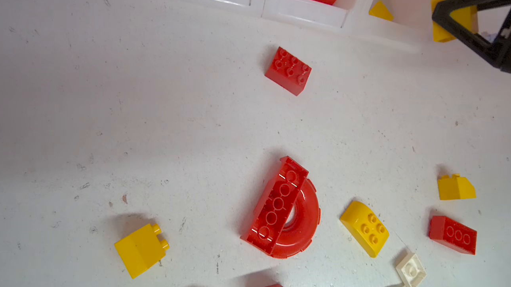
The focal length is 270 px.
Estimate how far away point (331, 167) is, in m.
0.336
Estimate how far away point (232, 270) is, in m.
0.276
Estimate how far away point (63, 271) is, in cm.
22.8
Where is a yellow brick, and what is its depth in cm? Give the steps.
Position in the image: (360, 221)
Opposite edges: (354, 237), (377, 218)
Apparent size = √((377 − 354)² + (237 − 218)²) = 30 px
True size ≈ 3.5 cm
Depth = focal length × true size ÷ apparent size = 270 × 3.5 ÷ 30 = 31.5 cm
